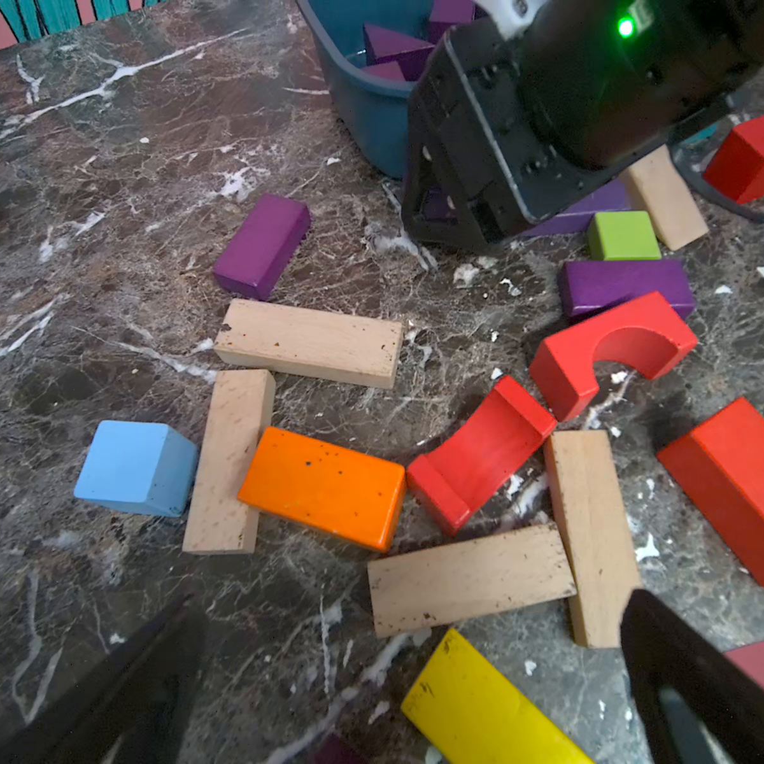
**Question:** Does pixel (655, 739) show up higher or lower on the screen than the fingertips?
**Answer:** lower

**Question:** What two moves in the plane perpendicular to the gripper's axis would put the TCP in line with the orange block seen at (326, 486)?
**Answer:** 32 mm to the left, 22 mm down

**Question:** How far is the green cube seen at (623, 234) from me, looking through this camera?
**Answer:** roughly 229 mm

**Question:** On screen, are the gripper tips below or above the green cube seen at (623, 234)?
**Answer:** below

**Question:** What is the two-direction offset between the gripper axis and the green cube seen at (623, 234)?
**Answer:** 114 mm to the right, 45 mm up

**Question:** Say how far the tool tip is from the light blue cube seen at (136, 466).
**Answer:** roughly 129 mm

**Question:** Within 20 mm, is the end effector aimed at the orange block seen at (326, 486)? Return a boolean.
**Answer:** false

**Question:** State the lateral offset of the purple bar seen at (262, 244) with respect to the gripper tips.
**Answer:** 81 mm to the left

